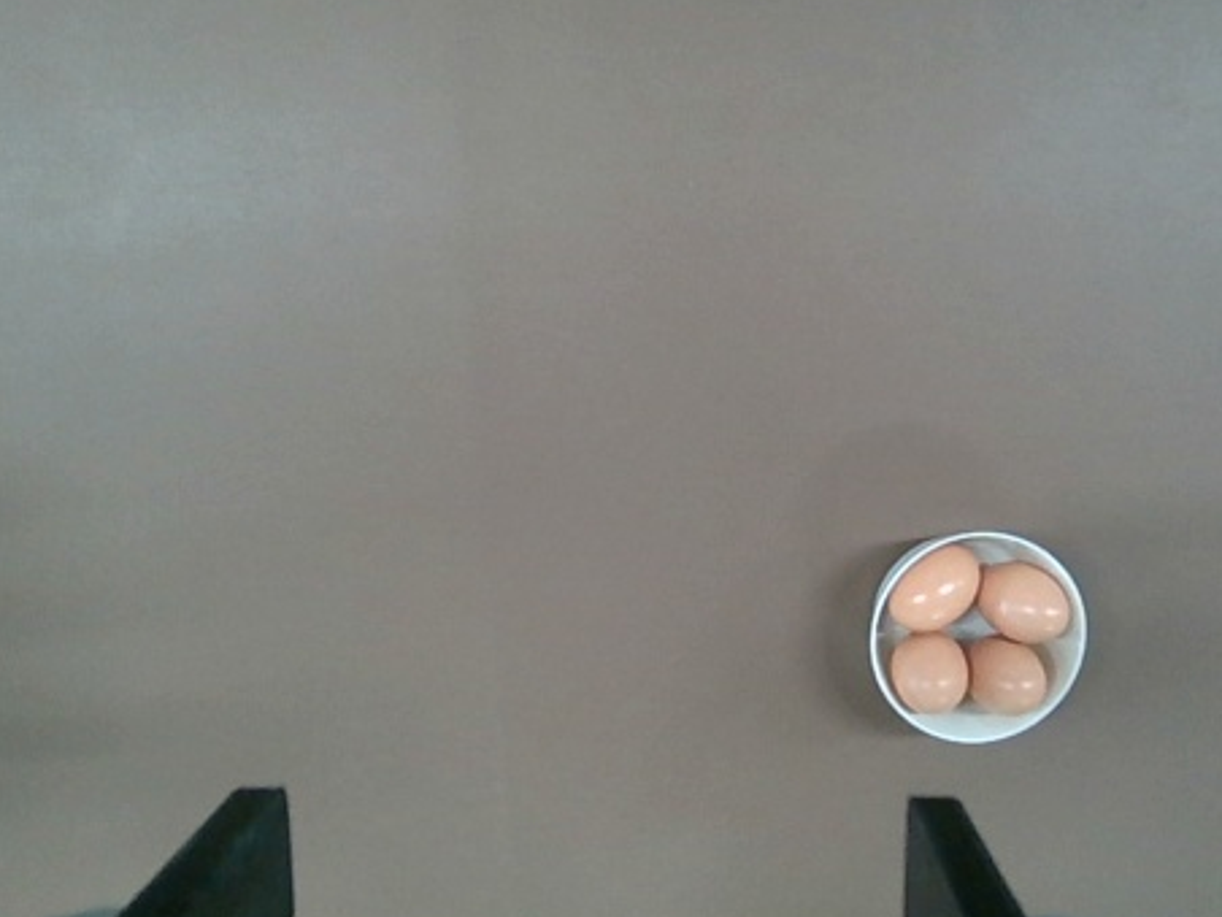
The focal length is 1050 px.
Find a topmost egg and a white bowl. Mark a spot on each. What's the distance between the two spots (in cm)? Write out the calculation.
Topmost egg: pixel (931, 596), depth ≈ 57.3 cm
White bowl: pixel (969, 723), depth ≈ 59.5 cm
Offset across the image ≈ 8.1 cm
Depth offset = 59.5 - 57.3 = 2.2 cm
Distance = sqrt(offset across the image^2 + depth offset^2) = sqrt(8.1^2 + 2.2^2) = 8.4 cm
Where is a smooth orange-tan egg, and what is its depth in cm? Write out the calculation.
Position in the image: (931, 674)
Opposite edges: (890, 673), (969, 673)
Size in pixels = 969 - 890 = 79 px
True size ≈ 4.3 cm
Depth = focal length * true size / size in pixels = 1050 * 4.3 / 79 = 57.2 cm
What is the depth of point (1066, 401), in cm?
60.2
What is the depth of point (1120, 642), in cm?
62.2
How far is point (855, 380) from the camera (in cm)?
59.6
